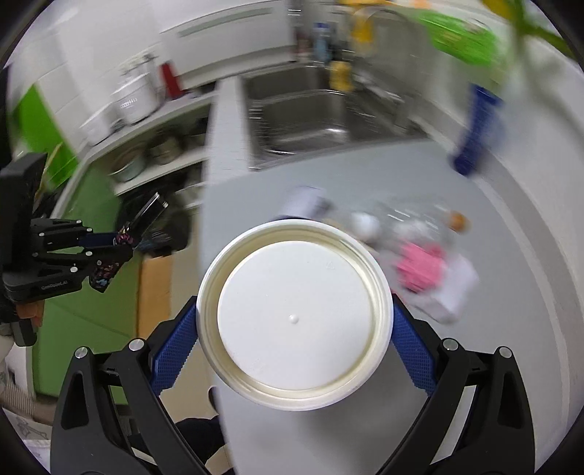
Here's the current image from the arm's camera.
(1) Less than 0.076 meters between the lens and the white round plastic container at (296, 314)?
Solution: no
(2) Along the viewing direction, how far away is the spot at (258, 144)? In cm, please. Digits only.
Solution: 44.0
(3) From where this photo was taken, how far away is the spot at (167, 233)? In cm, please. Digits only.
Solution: 120.1
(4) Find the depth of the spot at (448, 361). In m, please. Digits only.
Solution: 0.055
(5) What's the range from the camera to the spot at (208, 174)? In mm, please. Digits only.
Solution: 406
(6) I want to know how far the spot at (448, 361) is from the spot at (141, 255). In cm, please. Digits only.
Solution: 169.6
